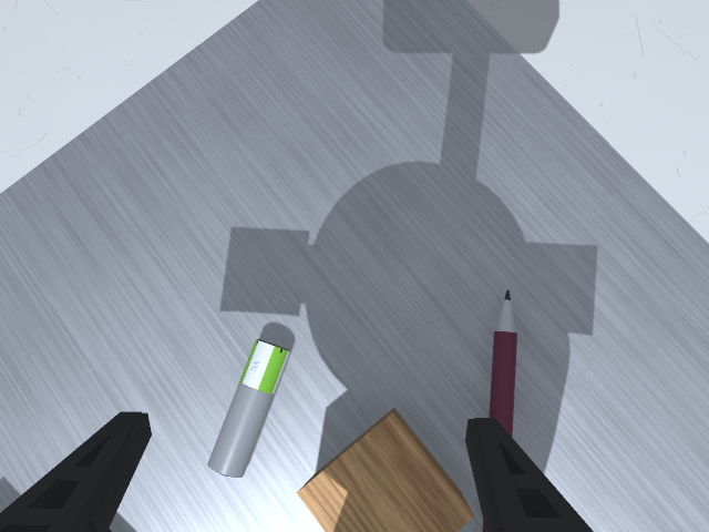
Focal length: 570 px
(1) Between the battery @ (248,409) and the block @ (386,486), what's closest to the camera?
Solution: the block
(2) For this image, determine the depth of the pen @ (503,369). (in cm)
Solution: 21.1 cm
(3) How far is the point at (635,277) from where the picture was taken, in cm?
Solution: 22.2 cm
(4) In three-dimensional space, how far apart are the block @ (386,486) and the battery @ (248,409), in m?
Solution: 0.061 m
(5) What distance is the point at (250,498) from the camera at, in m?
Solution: 0.217 m
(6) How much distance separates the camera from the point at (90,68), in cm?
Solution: 26.1 cm
